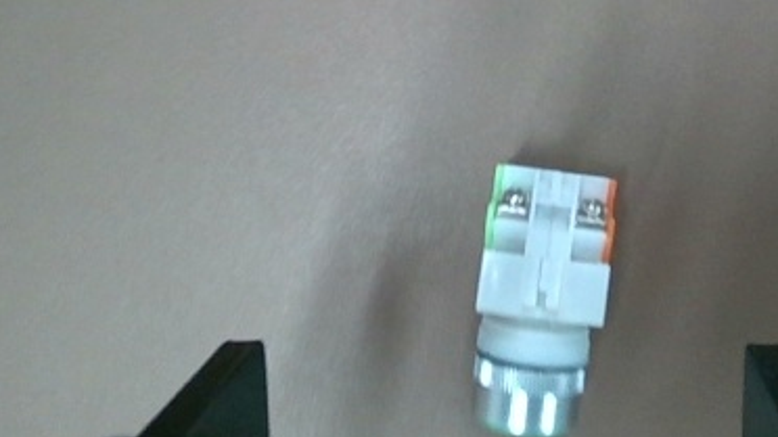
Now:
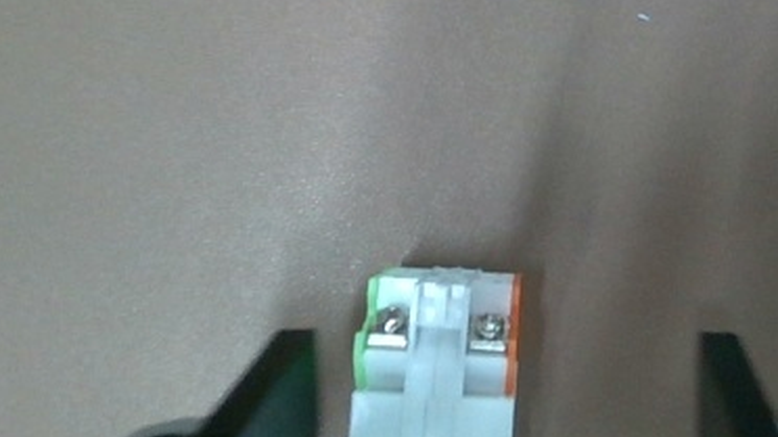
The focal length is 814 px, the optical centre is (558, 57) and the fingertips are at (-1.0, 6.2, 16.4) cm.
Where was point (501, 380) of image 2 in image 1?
[600, 250]
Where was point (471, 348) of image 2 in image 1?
[578, 223]
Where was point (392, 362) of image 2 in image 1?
[515, 230]
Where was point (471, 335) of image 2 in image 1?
[578, 213]
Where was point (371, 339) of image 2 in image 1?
[499, 210]
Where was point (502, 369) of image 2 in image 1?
[602, 241]
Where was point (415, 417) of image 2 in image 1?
[532, 272]
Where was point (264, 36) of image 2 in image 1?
out of view
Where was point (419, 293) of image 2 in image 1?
[538, 177]
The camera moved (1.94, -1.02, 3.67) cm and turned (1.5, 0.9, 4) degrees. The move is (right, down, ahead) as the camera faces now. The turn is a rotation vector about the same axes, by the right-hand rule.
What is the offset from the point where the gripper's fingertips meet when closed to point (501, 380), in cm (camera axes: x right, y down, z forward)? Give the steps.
Match in image 1: (600, 250)
Lens distortion: small
With the camera's turn undone = (600, 250) rotated by (-1.5, -0.9, -4) degrees = (602, 269)
Disparity in y = 269 - 380 = -111 px
Pixels from centre = 269 - 57 = 212 px
Depth = (focal length * move down - pixels from centre * move ahead) / disparity = (814 * (-1.02) - 212 * 3.67) / (-111) = (-830.28 - 778.04) / (-111) = -1608.32 / (-111) = 14.5 cm
Right of the camera = (x - centre x) * depth / focal length = (501 - 558) * 14.5 / 814 = -1.0 cm
Down from the camera = (y - centre y) * depth / focal length = (380 - 57) * 14.5 / 814 = 5.8 cm
From the fingertips = (right, down, depth) - fingertips = (-1.0, 5.8, 14.5) - (-1.0, 6.2, 16.4) = (0.0, -0.4, -1.9) cm
Between the fingers? yes
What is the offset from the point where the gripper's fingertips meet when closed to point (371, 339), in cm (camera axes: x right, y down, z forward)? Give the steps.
Match in image 1: (499, 210)
Lens distortion: small
With the camera's turn undone = (499, 210) rotated by (-1.5, -0.9, -4) degrees = (497, 237)
Disparity in x = 497 - 371 = 126 px
Pixels from centre = 497 - 558 = -61 px
Depth = (focal length * move right - pixels from centre * move ahead) / disparity = (814 * 1.94 - (-61) * 3.67) / 126 = (1579.16 - (-223.87)) / 126 = 1803.03 / 126 = 14.3 cm
Right of the camera = (x - centre x) * depth / focal length = (371 - 558) * 14.3 / 814 = -3.3 cm
Down from the camera = (y - centre y) * depth / focal length = (339 - 57) * 14.3 / 814 = 5.0 cm
From the fingertips = (right, down, depth) - fingertips = (-3.3, 5.0, 14.3) - (-1.0, 6.2, 16.4) = (-2.3, -1.2, -2.1) cm
Between the fingers? maybe
